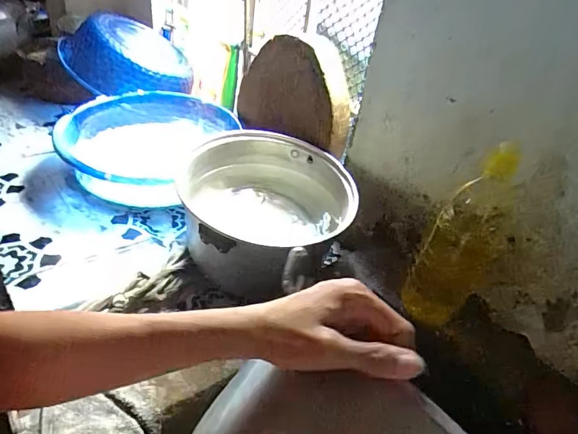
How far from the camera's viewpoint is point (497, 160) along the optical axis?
46.9 cm

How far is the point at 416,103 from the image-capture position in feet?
1.995

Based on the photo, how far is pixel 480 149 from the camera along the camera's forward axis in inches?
21.94

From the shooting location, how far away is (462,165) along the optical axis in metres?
0.577

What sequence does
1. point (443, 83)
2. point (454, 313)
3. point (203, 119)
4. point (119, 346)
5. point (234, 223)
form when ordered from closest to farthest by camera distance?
point (119, 346)
point (443, 83)
point (454, 313)
point (234, 223)
point (203, 119)

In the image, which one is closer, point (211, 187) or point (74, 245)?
point (74, 245)

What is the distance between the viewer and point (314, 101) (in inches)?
29.33

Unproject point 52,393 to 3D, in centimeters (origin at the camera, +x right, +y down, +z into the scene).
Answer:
(-17.6, 13.0, 30.3)

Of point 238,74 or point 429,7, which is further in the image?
point 238,74

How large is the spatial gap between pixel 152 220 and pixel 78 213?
0.128m

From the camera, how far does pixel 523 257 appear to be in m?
0.554

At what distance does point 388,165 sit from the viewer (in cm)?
67.0

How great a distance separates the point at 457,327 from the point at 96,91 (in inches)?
35.42

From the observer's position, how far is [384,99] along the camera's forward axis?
25.62 inches

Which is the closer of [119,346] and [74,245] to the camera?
[119,346]

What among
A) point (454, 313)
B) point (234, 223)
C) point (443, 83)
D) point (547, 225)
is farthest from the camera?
point (234, 223)

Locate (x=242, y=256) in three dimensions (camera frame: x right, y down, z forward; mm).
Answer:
(-71, 59, 635)

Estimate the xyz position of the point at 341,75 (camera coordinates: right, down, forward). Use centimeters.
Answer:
(9.4, -25.7, 76.7)

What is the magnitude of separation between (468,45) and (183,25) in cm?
90.6

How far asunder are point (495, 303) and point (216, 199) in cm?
45.2

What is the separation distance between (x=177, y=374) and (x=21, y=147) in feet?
2.370

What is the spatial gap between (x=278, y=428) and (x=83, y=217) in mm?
557

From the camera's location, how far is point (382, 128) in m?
0.660
